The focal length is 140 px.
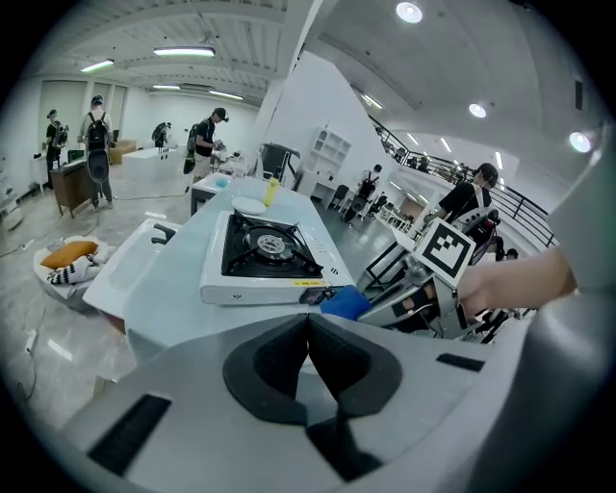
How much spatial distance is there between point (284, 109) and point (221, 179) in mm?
2642

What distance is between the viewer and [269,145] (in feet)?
7.149

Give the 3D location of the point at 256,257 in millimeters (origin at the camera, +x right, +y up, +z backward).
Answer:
(-101, -28, -289)

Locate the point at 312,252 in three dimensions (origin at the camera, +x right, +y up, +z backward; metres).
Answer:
(0.018, -0.024, -0.383)

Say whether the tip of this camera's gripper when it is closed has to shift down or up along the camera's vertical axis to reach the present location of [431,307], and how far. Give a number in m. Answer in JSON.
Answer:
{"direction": "down", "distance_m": 0.030}

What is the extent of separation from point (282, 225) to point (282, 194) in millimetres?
611

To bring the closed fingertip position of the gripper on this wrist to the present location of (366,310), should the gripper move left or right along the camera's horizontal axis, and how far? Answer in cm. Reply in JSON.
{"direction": "right", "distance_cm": 8.8}

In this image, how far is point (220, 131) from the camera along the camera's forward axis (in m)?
3.980

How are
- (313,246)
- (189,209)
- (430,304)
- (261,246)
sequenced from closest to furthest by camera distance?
(430,304), (261,246), (313,246), (189,209)

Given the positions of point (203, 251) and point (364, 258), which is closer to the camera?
point (203, 251)

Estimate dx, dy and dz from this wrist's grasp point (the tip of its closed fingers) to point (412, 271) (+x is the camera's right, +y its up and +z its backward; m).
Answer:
(0.140, 0.015, -0.064)

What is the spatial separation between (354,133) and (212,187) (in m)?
3.889

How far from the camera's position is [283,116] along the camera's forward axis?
9.000 feet

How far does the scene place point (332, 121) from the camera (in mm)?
3023

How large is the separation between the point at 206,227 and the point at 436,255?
0.549 meters

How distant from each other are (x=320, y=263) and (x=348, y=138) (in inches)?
169.60

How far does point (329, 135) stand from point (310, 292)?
406.5 cm

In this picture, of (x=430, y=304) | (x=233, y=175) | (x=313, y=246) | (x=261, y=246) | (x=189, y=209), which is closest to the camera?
(x=430, y=304)

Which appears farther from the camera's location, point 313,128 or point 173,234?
point 313,128

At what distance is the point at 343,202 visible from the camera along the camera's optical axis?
419.3 centimetres

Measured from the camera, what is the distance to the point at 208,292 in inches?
8.20

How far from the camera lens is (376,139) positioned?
11.453 ft

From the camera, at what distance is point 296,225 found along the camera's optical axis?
1.502 ft

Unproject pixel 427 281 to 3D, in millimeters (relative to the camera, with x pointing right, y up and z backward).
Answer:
(151, -47, -146)

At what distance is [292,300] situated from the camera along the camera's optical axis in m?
0.308

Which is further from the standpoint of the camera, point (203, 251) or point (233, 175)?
point (233, 175)

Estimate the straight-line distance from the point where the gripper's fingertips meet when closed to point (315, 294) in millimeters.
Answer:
209
